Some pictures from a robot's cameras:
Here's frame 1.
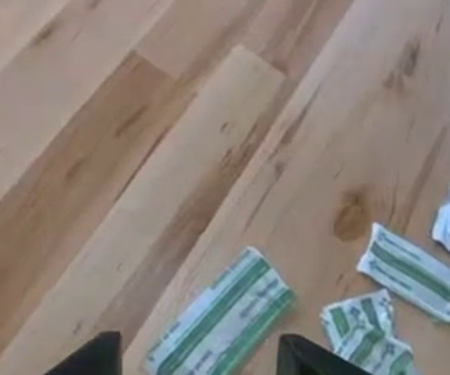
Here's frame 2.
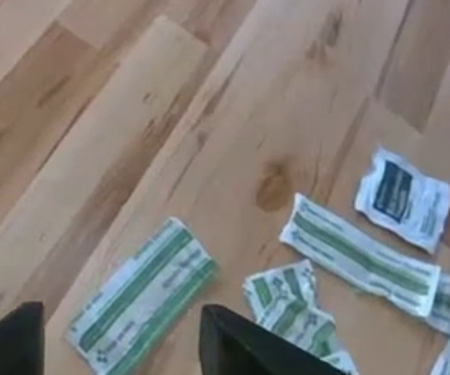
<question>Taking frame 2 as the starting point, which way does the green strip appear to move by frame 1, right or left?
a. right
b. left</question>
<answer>a</answer>
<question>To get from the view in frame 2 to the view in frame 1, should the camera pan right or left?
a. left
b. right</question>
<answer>a</answer>
